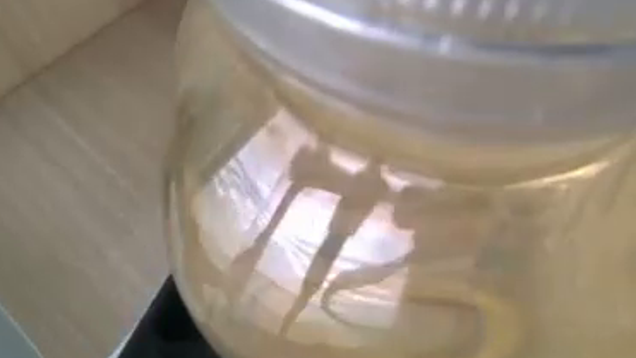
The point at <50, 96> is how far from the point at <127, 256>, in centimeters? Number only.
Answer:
21.4
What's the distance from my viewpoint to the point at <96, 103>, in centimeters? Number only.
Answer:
56.2
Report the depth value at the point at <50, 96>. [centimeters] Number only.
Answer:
57.3
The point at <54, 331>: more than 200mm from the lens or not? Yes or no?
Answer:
yes
